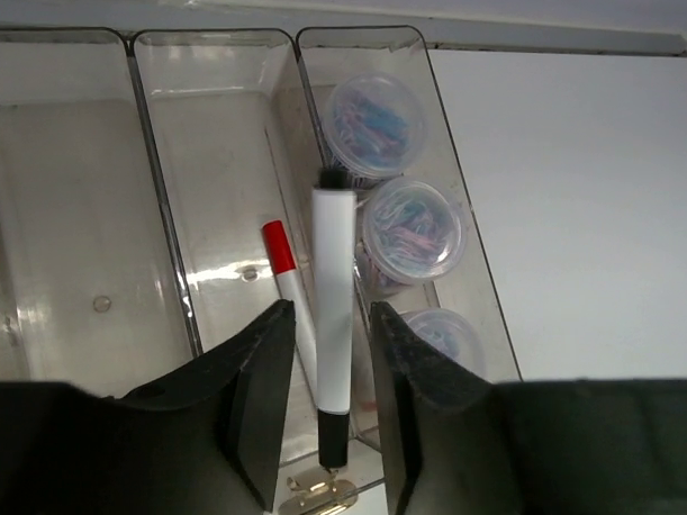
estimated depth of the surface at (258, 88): 271 mm
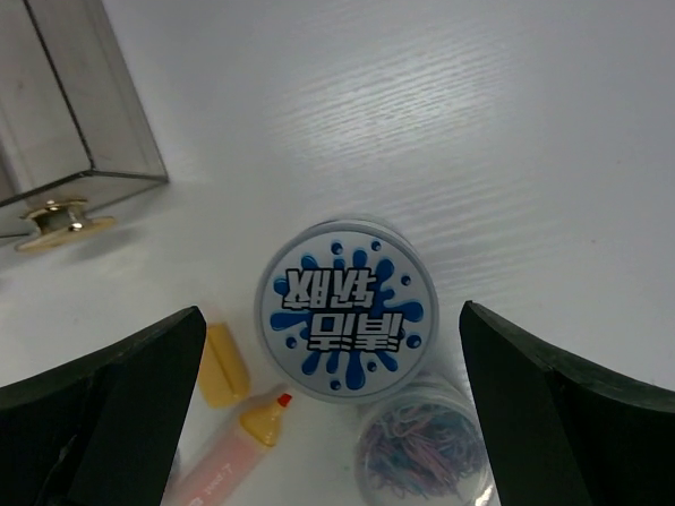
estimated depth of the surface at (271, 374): 229 mm
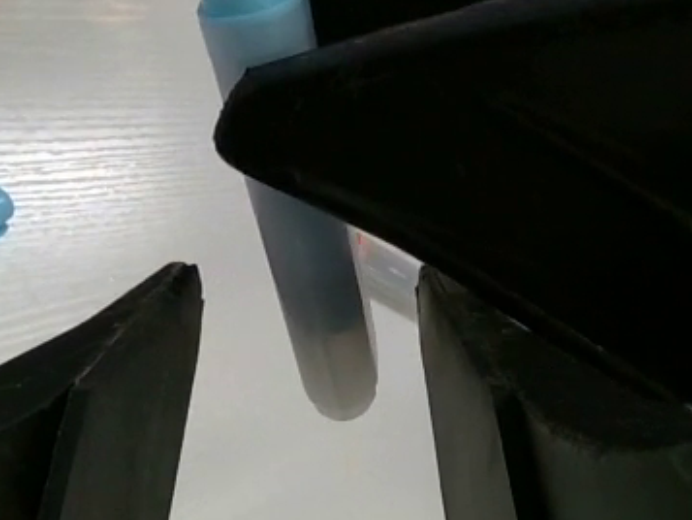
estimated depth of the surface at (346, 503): 374 mm
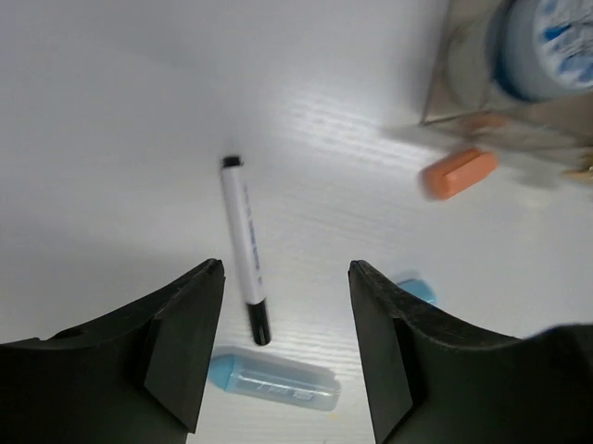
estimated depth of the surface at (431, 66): 241 mm
